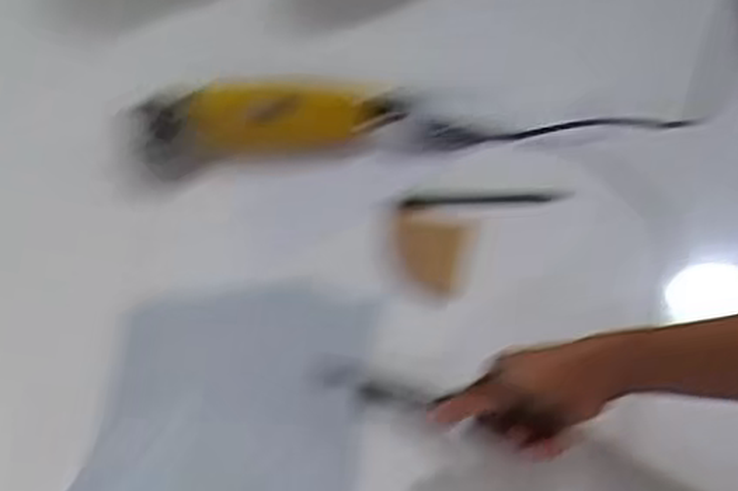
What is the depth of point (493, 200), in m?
0.875
